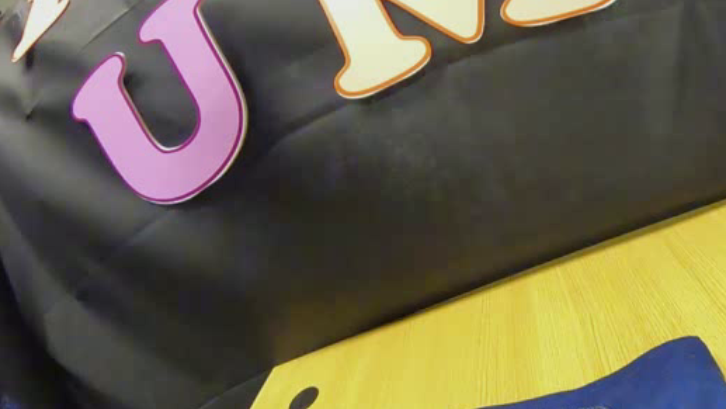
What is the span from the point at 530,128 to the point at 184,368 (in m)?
0.748

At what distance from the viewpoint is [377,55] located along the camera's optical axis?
565mm

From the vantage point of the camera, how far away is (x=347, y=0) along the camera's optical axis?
0.557 m

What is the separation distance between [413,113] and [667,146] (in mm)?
334

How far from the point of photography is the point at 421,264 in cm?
63.4

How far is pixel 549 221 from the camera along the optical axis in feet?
1.874

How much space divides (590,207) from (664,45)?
10.86 inches

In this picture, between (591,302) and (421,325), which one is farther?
(421,325)

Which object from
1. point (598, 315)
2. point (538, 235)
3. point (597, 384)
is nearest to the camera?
point (597, 384)

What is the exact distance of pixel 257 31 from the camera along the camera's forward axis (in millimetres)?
590

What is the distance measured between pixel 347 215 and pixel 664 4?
1.744ft

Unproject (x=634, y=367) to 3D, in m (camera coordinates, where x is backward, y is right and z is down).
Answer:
(-0.292, 0.212, 0.144)

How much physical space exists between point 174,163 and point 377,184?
31.8 centimetres

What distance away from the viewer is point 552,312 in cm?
48.2

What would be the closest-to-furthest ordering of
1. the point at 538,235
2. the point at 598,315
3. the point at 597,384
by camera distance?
the point at 597,384 < the point at 598,315 < the point at 538,235

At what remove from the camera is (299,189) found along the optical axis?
634mm

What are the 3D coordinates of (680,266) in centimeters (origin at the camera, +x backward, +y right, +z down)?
(-42.6, 35.9, 6.7)

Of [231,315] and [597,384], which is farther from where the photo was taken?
[231,315]

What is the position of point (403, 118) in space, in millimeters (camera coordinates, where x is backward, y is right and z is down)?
(-577, 45, -124)

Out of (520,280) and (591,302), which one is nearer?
(591,302)

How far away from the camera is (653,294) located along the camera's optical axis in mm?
407

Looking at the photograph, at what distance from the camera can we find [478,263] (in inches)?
24.15

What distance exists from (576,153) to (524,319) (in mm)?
251
